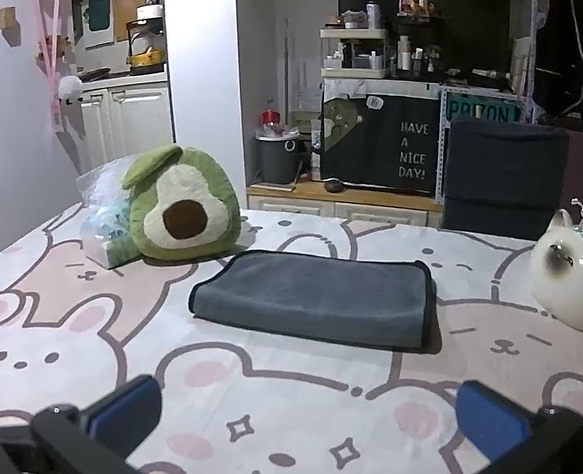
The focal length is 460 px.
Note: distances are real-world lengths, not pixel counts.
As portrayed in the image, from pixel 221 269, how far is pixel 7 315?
346 millimetres

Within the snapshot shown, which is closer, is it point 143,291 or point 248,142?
point 143,291

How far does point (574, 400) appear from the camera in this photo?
0.400 metres

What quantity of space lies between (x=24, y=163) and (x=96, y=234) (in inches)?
27.09

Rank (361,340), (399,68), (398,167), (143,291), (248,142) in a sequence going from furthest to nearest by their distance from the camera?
(248,142), (398,167), (399,68), (143,291), (361,340)

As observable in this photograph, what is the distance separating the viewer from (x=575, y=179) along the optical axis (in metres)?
1.689

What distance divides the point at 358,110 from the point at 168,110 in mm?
1077

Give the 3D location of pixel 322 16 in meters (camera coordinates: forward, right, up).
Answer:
(2.448, 0.168, 1.294)

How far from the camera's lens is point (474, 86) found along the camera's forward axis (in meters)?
2.108

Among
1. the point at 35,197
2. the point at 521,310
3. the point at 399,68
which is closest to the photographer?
the point at 521,310

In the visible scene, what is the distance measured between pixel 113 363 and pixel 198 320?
0.126 m

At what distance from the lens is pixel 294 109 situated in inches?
107.62

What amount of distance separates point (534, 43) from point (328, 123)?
3.716 ft

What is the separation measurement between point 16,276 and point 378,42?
201.2cm

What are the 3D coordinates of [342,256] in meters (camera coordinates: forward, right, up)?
(0.714, 0.080, -0.030)

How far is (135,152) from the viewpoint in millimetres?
2707

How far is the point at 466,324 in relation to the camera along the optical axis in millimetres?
539

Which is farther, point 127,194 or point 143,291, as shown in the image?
point 127,194

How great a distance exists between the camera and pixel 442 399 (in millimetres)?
426

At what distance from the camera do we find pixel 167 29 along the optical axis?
2.285 metres

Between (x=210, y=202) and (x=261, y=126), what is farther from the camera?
(x=261, y=126)

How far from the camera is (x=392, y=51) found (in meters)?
2.172

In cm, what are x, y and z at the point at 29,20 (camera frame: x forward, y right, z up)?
(105.7, -75.8, 64.2)
